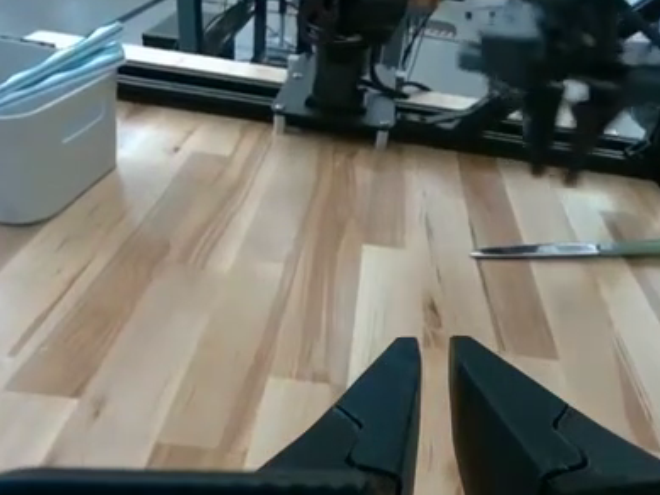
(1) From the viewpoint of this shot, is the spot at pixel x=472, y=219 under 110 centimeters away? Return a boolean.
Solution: True
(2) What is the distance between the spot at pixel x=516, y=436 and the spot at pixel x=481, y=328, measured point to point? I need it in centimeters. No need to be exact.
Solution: The distance from the spot at pixel x=516, y=436 to the spot at pixel x=481, y=328 is 30 centimeters.
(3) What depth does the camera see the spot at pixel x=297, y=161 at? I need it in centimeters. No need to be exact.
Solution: The range from the camera to the spot at pixel x=297, y=161 is 53 centimeters.
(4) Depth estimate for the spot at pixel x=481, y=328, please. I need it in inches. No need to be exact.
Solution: The spot at pixel x=481, y=328 is at a depth of 14 inches.
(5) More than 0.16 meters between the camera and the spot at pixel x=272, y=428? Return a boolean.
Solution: True
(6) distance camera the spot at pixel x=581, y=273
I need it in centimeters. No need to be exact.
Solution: The z-distance from the camera to the spot at pixel x=581, y=273 is 41 centimeters.
